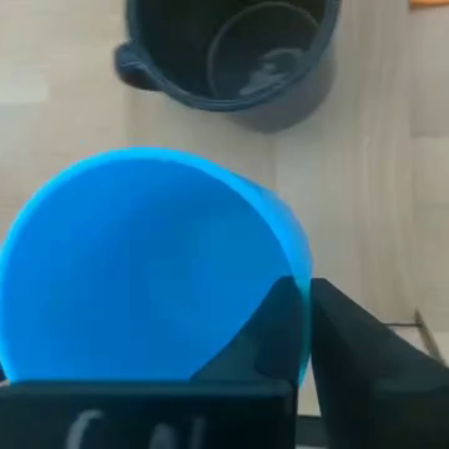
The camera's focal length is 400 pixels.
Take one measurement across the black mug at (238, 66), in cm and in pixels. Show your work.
Physical size ≈ 13.8 cm
Edges: (115, 66), (333, 66)
Apparent size = 333 − 115 = 218 px
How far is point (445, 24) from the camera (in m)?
0.285
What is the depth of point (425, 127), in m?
0.290
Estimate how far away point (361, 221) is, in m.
0.264
